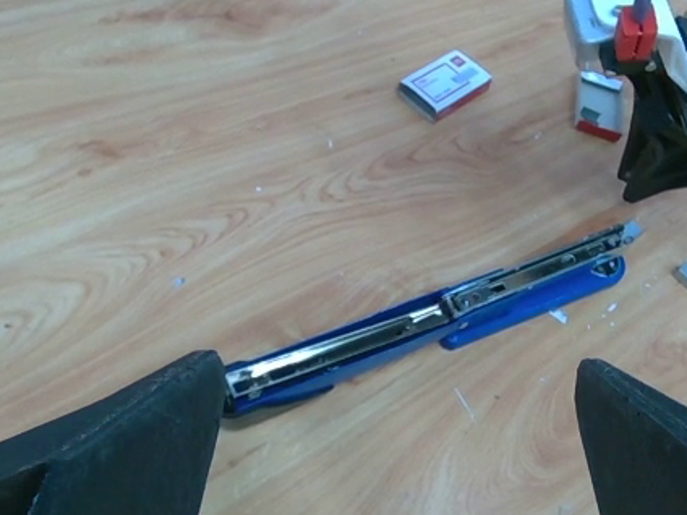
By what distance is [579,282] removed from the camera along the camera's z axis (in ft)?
1.314

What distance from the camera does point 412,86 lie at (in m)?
0.472

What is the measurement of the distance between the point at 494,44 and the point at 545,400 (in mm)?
320

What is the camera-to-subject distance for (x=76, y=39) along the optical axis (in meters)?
0.455

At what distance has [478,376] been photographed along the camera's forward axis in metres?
0.362

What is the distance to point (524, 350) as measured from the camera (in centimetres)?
37.7

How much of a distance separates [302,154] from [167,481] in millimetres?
333

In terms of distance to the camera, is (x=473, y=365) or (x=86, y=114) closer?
(x=473, y=365)

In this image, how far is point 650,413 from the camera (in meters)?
0.104

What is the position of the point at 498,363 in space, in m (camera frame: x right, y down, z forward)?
(0.092, 0.063, 0.369)

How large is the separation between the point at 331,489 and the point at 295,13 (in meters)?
0.367

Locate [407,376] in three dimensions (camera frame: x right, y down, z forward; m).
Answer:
(0.037, 0.068, 0.355)

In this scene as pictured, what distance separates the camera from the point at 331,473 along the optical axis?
1.045ft

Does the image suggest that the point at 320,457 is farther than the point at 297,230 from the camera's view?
No

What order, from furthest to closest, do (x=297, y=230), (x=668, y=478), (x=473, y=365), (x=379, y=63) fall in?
(x=379, y=63)
(x=297, y=230)
(x=473, y=365)
(x=668, y=478)

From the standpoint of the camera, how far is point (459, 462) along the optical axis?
1.089 feet

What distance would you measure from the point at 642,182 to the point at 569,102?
12.8 centimetres

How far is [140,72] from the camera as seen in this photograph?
17.64 inches

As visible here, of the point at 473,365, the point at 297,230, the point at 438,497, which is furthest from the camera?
the point at 297,230

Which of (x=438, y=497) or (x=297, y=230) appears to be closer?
(x=438, y=497)

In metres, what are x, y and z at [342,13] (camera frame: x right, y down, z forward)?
(0.000, -0.197, 0.522)

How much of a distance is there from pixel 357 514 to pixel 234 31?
1.168 ft

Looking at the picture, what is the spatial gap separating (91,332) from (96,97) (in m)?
0.170
